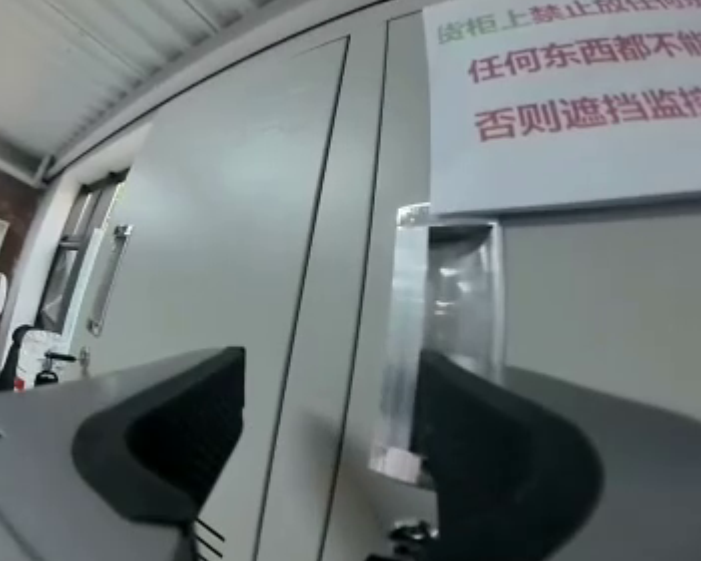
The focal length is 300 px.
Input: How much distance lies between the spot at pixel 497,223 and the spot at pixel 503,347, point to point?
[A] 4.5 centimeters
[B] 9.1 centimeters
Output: [A]
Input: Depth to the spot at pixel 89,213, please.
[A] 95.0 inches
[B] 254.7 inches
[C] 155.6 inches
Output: [A]
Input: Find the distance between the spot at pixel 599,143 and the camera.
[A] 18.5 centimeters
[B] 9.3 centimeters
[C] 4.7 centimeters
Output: [B]
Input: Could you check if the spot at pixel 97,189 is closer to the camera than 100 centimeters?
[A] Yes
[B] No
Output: [B]
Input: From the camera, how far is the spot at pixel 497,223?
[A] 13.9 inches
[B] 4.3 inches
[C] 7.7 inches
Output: [B]
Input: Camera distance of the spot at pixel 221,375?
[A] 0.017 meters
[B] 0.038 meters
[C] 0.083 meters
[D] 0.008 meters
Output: [C]
